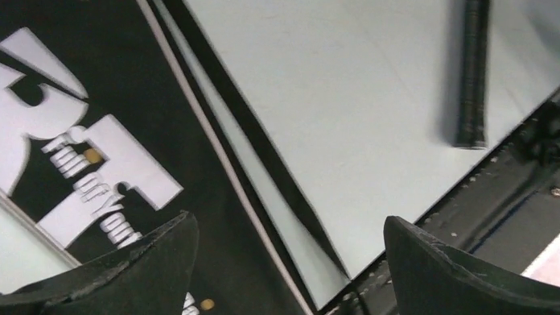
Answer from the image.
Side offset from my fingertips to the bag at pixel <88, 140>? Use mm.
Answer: left by 158 millimeters
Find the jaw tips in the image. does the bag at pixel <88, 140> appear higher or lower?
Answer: higher
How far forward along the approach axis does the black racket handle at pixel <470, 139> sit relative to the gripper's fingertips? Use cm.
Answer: ~17.1 centimeters
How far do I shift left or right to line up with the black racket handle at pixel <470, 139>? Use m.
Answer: right by 0.181 meters
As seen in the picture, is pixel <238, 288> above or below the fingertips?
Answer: below
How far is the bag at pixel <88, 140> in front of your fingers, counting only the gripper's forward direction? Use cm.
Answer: ~11.5 centimeters
